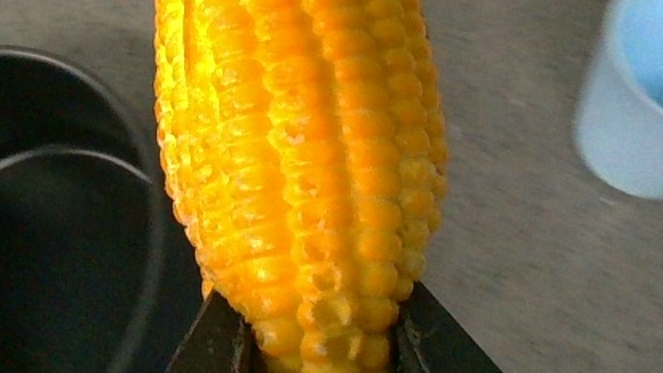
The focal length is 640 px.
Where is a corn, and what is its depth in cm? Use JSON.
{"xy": [301, 140], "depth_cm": 8.1}
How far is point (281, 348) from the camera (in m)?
0.077
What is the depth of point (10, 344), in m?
0.287
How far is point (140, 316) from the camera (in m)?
0.194
